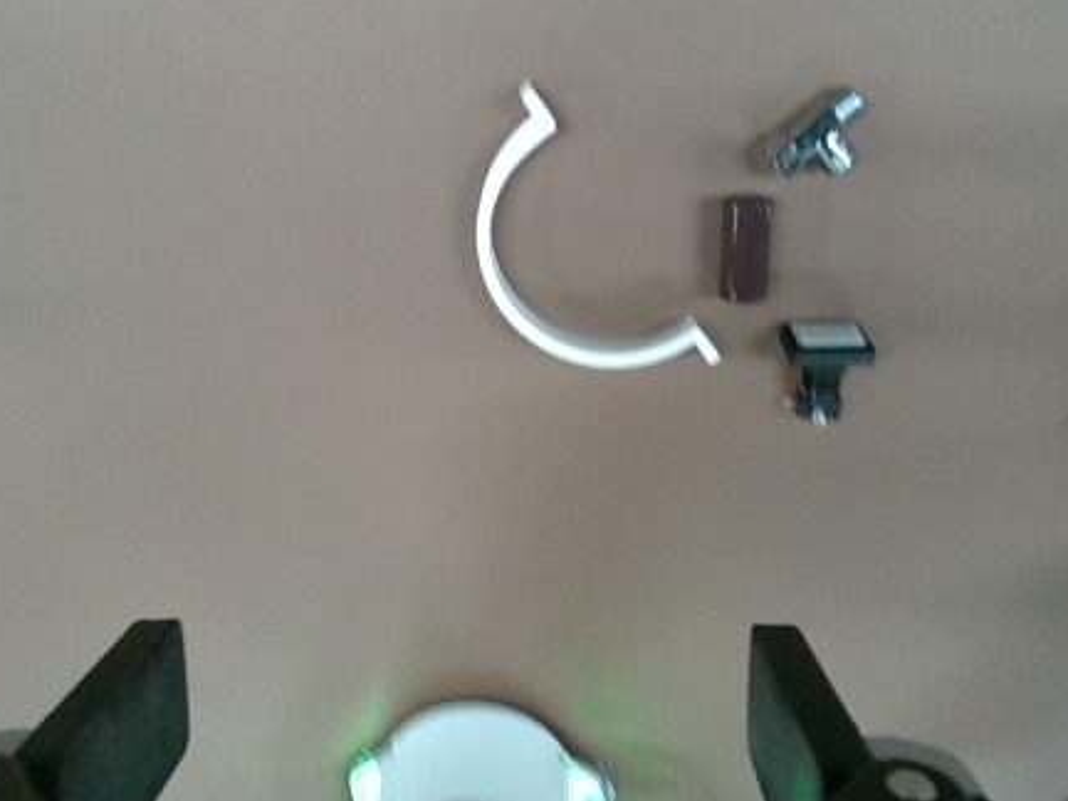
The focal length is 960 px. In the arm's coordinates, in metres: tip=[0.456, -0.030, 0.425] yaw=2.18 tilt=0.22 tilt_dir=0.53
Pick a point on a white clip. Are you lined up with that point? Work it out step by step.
White clip: at (490, 231)
Going straight down, the gripper lands at: (520, 202)
Offset right in the image ≈ -0.018 m
Offset up in the image ≈ -0.018 m
Image right, in the arm's axes = (cos(yaw), sin(yaw)) = (cos(2.18), sin(2.18)) = (-0.572, 0.820)
Image up, in the arm's axes = (-sin(yaw), cos(yaw)) = (-0.820, -0.572)
Move = offset right × image right + offset up × image up = -0.018 × (-0.572, 0.820) + (-0.018) × (-0.820, -0.572) = (0.025, -0.004) m
Target = tip + move = (0.456, -0.030) + (0.025, -0.004) = (0.481, -0.034) m
Distance to move = √(0.025² + (-0.004)²) = 0.025 m
Lined up (within 0.02 m)? 0.025 ≥ 0.02, so no
